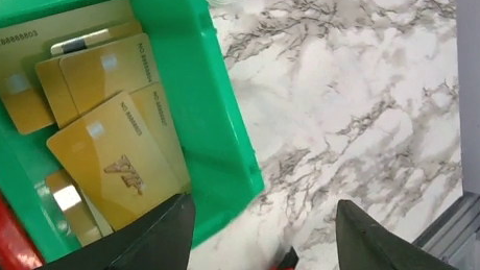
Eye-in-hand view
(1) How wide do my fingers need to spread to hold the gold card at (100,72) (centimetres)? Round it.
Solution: roughly 3 cm
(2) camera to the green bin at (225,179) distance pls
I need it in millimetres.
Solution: roughly 267 mm
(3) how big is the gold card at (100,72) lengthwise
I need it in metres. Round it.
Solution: roughly 0.05 m
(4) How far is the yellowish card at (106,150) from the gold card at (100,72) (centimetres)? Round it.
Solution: roughly 5 cm
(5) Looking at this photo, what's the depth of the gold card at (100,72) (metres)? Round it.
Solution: roughly 0.23 m
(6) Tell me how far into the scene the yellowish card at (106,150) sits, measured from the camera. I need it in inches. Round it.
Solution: roughly 10 in
